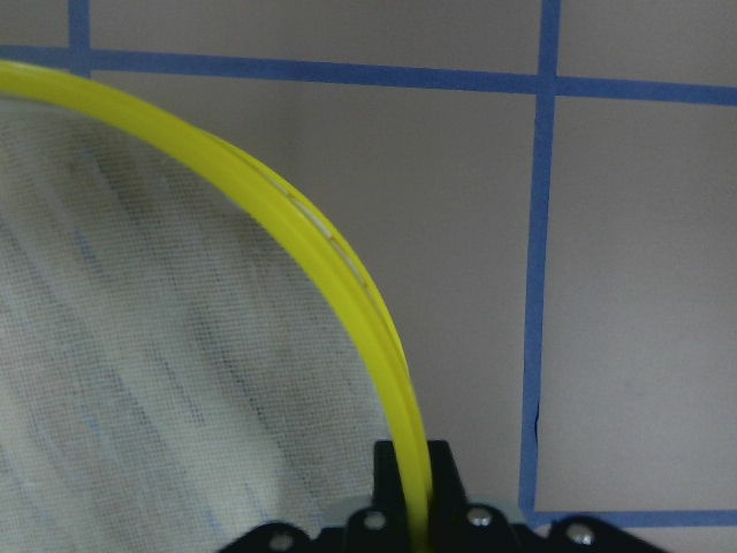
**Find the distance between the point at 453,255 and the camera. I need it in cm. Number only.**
28.4

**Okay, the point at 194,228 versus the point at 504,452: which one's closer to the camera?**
point at 194,228

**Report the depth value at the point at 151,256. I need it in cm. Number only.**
16.3

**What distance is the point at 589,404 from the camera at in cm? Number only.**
29.8

